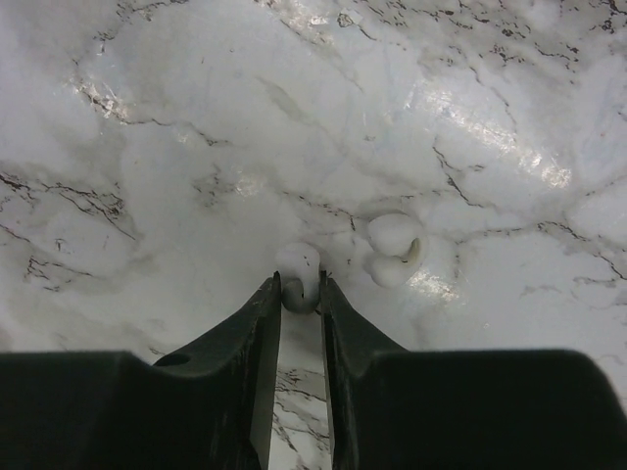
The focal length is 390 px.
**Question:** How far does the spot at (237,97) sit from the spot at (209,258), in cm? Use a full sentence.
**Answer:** In the real scene, the spot at (209,258) and the spot at (237,97) are separated by 6.2 cm, point to point.

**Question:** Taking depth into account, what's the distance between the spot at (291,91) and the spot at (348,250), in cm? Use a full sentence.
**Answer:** The direct distance between the spot at (291,91) and the spot at (348,250) works out to 6.1 cm.

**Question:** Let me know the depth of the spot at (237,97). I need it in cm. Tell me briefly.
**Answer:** The depth of the spot at (237,97) is 13.2 cm.

